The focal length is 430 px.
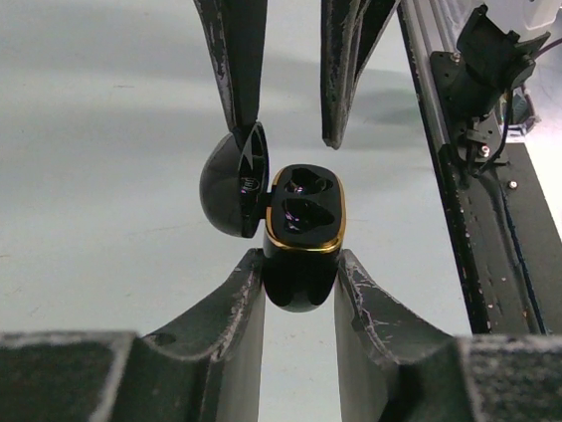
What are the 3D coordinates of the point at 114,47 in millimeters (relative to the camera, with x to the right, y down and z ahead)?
(-219, -217, 577)

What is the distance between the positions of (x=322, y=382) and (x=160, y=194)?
0.259 m

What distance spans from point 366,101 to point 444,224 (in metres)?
0.199

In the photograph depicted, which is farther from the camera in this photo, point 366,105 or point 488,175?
point 366,105

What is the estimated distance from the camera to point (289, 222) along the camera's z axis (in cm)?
11.9

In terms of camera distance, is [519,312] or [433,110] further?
[433,110]

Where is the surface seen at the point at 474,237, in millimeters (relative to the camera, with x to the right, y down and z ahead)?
(226, 31, 484)

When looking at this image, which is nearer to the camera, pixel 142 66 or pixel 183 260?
pixel 183 260

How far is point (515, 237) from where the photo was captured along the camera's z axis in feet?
1.596

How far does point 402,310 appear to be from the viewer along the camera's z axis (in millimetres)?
92

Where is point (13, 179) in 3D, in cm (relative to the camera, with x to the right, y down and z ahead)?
(-28.5, -3.4, 47.2)

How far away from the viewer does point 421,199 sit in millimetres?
505

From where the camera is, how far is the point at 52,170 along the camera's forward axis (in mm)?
480

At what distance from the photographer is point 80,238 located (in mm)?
446

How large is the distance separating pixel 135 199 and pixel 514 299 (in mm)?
425

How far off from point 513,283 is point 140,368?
504mm

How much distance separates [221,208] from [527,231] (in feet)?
1.605

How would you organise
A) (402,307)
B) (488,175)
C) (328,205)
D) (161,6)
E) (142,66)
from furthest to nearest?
(161,6), (142,66), (488,175), (328,205), (402,307)

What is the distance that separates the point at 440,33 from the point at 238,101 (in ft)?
2.033

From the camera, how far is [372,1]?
15.0 centimetres

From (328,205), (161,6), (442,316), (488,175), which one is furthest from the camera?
(161,6)

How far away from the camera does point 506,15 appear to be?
43.6 cm

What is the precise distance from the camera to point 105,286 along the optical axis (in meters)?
0.425
